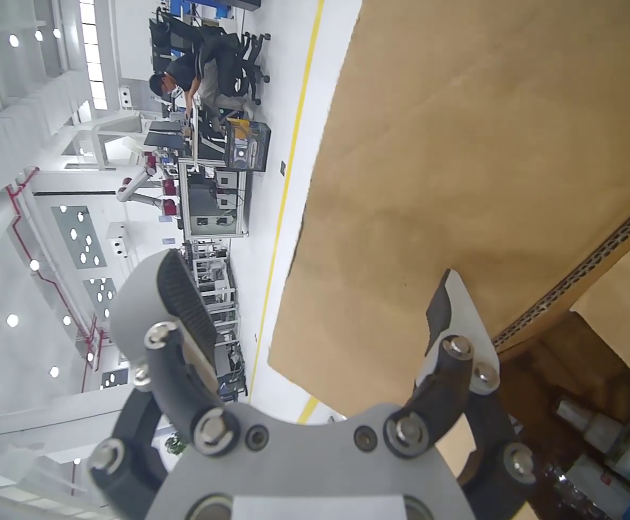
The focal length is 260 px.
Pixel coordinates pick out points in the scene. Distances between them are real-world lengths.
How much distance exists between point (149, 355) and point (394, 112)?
14.4 cm

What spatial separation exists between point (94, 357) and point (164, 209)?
544.3cm

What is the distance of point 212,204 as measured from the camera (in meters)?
3.555

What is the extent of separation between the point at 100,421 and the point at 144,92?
6901mm

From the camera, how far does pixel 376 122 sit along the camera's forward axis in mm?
128

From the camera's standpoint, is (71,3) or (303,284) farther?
(71,3)

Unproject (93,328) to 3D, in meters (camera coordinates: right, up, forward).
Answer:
(-5.775, -1.775, 6.339)

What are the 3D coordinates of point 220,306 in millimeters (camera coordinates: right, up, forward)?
(-1899, -937, 5095)

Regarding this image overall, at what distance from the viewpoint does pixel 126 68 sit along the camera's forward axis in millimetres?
4750

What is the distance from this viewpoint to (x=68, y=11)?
14.299 ft

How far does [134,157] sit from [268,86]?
14.853 ft

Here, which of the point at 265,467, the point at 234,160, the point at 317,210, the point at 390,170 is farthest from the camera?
the point at 234,160

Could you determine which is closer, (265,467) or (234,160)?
(265,467)

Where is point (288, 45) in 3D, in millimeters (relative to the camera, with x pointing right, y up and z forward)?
(-229, 1824, 2077)

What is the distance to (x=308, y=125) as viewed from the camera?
6.199 feet

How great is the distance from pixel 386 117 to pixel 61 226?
7.826m

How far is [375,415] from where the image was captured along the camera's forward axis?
62 millimetres

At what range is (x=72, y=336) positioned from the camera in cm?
593.2

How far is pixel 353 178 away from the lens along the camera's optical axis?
5.41 inches

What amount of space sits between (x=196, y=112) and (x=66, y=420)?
6.511 m

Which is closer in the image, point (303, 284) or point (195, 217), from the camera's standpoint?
point (303, 284)

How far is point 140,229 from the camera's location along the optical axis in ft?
19.061

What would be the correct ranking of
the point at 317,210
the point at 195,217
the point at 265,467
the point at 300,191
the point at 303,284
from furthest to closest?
1. the point at 195,217
2. the point at 300,191
3. the point at 303,284
4. the point at 317,210
5. the point at 265,467
